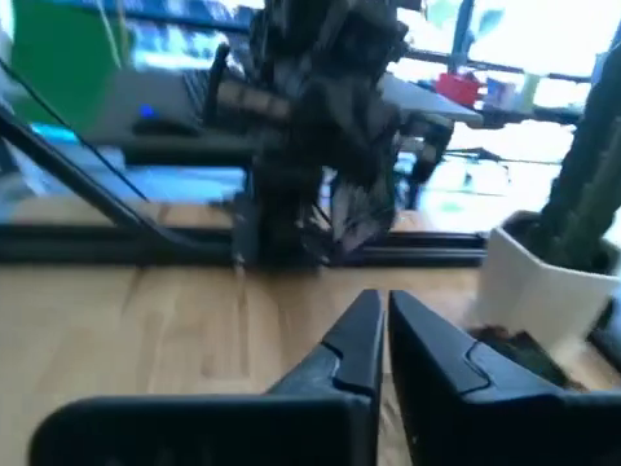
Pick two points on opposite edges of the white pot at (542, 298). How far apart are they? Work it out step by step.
Actual size ≈ 12.2 cm
Edges: (483, 272), (595, 320)
Size in pixels = √((595 − 483)² + (320 − 272)²) = 122 px
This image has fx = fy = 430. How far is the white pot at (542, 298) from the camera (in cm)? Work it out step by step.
Distance = focal length × actual size / size in pixels = 430 × 12.2 / 122 = 43.0 cm
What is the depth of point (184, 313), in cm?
45.1
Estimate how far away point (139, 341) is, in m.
0.409
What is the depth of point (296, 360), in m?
0.419
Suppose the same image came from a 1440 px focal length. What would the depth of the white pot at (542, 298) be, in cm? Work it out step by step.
Distance = focal length × actual size / size in pixels = 1440 × 12.2 / 122 = 144.0 cm
